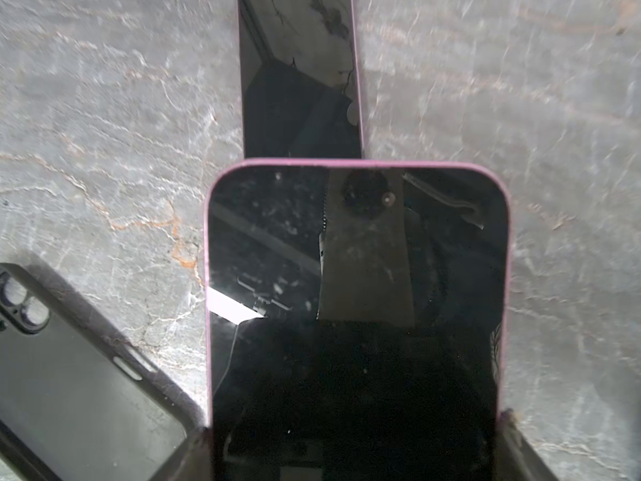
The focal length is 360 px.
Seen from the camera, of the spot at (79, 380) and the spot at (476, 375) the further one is the spot at (79, 380).
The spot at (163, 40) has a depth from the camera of 0.241 m.
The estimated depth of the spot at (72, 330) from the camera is 0.221 m.
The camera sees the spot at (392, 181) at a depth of 0.080 m.
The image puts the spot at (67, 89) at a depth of 0.243 m.
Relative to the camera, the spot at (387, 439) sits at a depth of 0.086 m.
